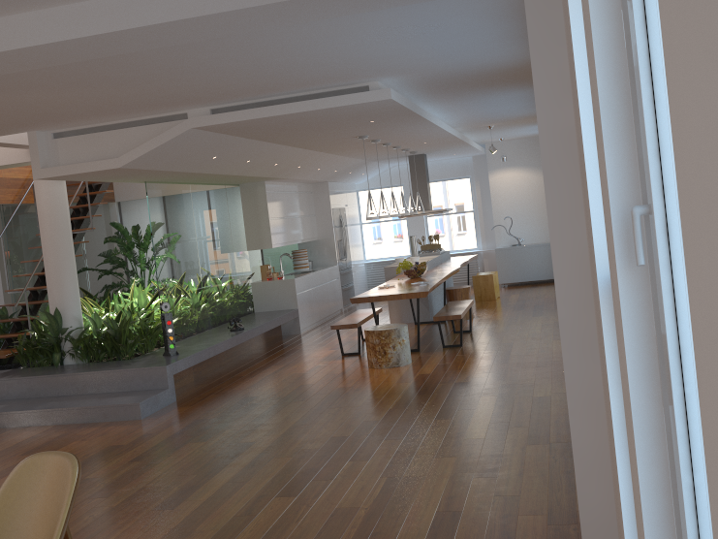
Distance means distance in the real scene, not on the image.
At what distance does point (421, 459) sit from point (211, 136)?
400 cm

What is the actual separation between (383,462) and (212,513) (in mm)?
1169

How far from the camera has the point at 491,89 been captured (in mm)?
8609

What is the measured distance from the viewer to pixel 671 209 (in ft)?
4.16

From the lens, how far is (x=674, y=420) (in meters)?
1.37

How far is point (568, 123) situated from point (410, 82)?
15.5 feet

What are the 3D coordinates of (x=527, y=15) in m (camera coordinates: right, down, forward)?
(0.59, -0.88, 2.97)

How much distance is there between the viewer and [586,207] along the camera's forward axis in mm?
2654

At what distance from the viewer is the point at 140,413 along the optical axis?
775 cm

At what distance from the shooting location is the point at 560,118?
2.97 m

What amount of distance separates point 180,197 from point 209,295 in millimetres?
1381

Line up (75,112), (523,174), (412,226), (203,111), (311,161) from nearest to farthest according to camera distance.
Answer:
1. (75,112)
2. (203,111)
3. (311,161)
4. (523,174)
5. (412,226)

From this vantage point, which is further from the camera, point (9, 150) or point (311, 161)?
point (311, 161)

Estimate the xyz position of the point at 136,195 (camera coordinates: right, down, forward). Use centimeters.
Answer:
(-353, -117, 1356)

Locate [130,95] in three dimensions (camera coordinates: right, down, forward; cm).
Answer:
(-175, -133, 655)

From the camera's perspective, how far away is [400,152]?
13.5 metres

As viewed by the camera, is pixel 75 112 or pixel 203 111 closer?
pixel 75 112

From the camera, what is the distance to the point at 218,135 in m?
8.19

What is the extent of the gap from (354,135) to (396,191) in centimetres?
756

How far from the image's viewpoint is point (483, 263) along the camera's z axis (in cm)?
1684

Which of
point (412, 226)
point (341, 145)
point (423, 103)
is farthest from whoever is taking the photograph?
point (412, 226)

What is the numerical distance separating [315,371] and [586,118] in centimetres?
708

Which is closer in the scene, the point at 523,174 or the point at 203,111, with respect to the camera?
the point at 203,111
